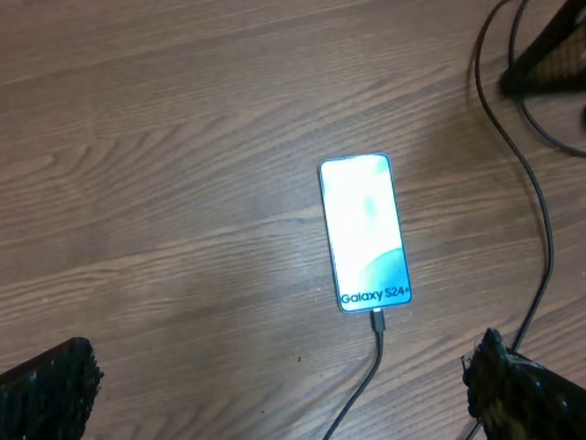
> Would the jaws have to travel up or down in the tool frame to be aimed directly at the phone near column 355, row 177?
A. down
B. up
A
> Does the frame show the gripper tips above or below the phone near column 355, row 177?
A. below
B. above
A
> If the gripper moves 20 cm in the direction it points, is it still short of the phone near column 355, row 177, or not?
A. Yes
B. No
A
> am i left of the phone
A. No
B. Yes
B
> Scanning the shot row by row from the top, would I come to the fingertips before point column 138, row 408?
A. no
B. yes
B
